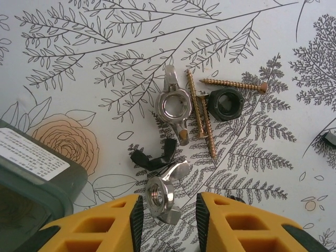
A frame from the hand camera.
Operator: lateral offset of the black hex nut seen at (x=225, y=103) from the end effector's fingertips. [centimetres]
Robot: 3.3 centimetres right
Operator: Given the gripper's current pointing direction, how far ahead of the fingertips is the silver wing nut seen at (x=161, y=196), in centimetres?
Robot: 2.0 centimetres
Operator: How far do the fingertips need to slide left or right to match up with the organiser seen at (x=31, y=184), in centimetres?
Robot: 4.8 centimetres left
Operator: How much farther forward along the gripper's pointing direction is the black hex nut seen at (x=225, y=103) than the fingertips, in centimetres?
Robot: 4.7 centimetres
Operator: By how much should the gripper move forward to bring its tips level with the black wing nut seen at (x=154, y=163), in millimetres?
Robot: 24 millimetres
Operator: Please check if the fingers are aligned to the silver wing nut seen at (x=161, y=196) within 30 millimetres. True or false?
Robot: true
